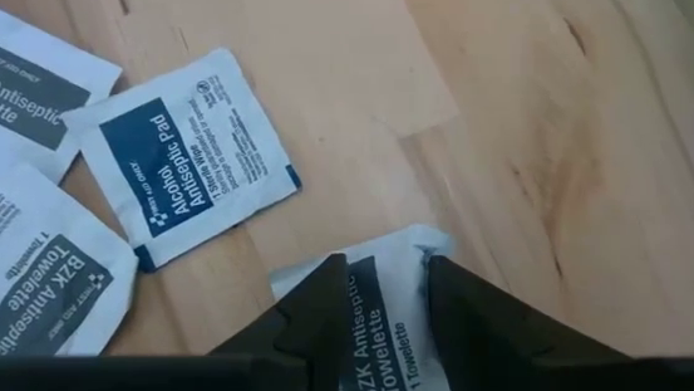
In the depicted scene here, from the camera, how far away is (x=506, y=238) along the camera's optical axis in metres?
0.113

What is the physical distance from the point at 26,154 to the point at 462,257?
12.6cm

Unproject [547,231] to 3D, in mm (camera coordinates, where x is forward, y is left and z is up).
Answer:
(113, -56, -10)

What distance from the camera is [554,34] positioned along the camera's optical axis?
12.5 cm

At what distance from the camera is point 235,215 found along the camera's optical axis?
0.373 feet

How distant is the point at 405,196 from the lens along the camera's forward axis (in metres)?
0.115

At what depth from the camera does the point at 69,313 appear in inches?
4.23

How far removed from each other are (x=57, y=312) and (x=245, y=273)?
0.050m

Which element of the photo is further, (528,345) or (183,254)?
(183,254)

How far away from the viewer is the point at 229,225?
0.113 m

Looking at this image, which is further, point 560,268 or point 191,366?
point 560,268

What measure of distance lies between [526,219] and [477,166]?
2.0 centimetres

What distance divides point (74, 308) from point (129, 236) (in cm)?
2.3

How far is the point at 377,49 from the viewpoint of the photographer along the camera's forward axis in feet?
0.408

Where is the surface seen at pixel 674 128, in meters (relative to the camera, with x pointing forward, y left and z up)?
(0.119, -0.097, 0.020)

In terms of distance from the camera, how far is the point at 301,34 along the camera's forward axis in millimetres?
125

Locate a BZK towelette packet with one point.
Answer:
(387, 340)

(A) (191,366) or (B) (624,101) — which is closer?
(A) (191,366)
